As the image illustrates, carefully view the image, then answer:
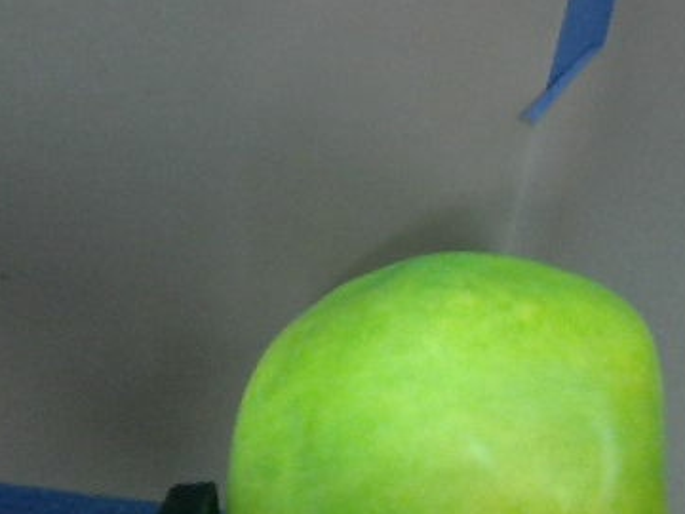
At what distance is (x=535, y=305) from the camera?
15.5 centimetres

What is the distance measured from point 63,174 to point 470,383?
3.60 inches

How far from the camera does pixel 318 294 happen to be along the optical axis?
190 mm

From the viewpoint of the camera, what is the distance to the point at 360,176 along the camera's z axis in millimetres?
184

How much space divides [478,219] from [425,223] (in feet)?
0.038

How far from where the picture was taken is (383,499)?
0.146 metres

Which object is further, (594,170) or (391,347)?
(594,170)

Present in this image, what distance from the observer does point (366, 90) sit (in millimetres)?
179

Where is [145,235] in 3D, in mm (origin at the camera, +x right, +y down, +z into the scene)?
(-40, -5, 184)

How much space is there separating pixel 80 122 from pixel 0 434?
6.8cm

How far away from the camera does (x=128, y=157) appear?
0.590 feet

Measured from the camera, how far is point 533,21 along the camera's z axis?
177 mm

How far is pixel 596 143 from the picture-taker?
0.606ft

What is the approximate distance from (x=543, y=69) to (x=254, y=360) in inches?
3.42

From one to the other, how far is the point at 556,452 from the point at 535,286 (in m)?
0.030

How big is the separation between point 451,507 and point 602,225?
0.249ft

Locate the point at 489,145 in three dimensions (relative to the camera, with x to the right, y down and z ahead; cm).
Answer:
(3.1, -2.3, 18.3)

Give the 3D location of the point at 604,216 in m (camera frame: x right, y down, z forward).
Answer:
(0.057, -0.009, 0.189)

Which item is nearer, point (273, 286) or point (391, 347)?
point (391, 347)

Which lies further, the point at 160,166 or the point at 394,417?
the point at 160,166

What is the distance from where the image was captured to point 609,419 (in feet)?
0.493
